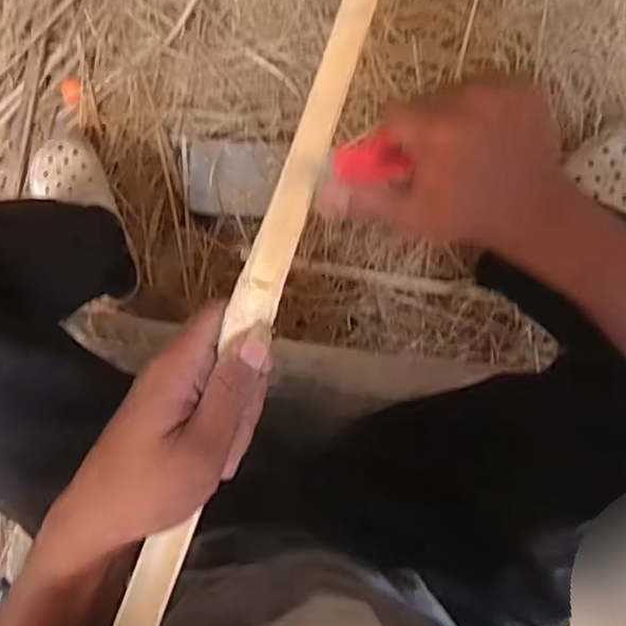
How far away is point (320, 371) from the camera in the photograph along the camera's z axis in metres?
0.629

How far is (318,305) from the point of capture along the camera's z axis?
0.826m

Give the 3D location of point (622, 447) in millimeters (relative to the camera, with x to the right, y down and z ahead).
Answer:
(220, 85, 485)

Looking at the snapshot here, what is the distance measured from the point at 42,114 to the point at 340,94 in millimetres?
725

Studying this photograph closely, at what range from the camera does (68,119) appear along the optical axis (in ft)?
2.841

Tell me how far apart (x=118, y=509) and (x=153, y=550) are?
41 mm

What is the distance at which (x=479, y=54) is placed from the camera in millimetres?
765

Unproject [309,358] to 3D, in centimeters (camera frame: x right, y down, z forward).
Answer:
(-0.8, 3.4, 63.1)

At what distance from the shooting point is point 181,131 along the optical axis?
33.71 inches

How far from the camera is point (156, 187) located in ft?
2.836

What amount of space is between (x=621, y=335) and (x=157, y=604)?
286mm

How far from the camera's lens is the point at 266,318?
0.308 m

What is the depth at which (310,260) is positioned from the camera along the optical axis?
2.699 ft

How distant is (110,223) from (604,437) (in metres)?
0.630

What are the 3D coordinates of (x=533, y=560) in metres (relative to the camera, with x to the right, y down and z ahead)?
(0.163, 0.175, 0.523)

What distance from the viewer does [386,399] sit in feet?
2.008
